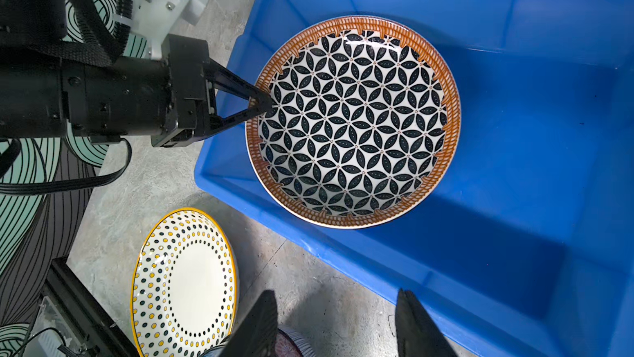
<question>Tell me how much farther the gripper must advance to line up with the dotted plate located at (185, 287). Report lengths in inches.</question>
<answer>approximately 8.5 inches</answer>
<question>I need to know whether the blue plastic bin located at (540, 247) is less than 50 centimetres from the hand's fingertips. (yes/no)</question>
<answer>yes</answer>
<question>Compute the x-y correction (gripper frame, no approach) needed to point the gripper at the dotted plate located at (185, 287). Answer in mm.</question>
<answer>left by 215 millimetres; down by 267 millimetres</answer>
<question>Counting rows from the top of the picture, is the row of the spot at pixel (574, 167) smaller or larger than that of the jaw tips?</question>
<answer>smaller</answer>
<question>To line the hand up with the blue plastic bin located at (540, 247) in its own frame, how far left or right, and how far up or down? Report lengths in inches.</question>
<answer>right by 7.0 inches; down by 3.6 inches</answer>
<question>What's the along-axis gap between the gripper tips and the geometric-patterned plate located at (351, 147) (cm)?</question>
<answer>approximately 19.5 centimetres</answer>
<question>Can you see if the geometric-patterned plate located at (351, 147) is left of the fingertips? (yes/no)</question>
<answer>no</answer>
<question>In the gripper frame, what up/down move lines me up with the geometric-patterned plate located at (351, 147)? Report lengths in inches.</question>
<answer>down by 1.6 inches</answer>
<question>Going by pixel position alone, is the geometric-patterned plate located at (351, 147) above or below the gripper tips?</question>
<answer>above</answer>
